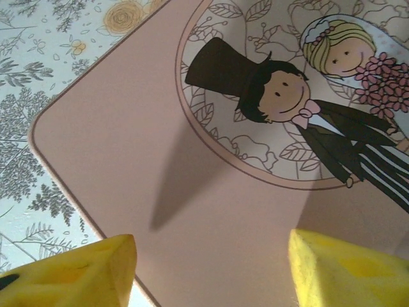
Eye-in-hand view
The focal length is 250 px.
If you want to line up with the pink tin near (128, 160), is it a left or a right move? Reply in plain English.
The answer is left.
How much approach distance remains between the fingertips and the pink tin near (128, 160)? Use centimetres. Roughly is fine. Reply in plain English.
Roughly 3 centimeters.
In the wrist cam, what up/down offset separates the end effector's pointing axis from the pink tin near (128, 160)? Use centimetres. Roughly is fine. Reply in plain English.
Approximately 2 centimeters up.
